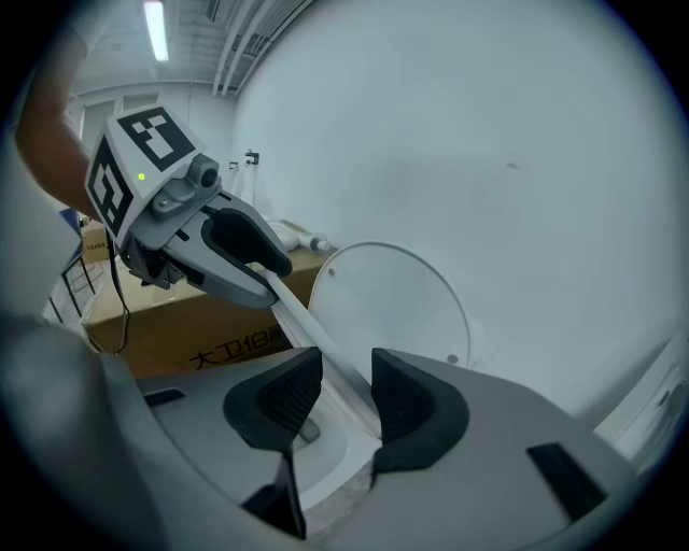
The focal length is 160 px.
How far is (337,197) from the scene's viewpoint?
0.604 meters

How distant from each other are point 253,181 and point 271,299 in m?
1.687

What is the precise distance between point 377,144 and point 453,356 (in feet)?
1.914

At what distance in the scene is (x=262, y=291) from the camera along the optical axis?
122 millimetres

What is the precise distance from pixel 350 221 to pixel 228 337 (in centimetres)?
55.0

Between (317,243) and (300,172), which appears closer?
(317,243)

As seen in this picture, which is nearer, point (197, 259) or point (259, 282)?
point (197, 259)

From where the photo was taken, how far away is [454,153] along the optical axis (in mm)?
299

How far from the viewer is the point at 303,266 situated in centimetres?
49.3

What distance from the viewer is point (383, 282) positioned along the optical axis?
26.8 cm

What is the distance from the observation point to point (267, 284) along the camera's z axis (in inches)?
5.13

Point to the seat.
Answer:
(311, 328)

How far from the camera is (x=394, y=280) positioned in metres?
0.254

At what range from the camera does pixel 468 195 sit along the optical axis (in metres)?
0.305

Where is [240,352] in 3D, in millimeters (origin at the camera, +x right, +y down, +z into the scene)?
(-335, 259, 437)

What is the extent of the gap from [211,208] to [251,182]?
1652mm

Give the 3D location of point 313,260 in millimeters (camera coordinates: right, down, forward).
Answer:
(-106, -36, 539)

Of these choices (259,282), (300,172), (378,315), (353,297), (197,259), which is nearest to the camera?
(197,259)
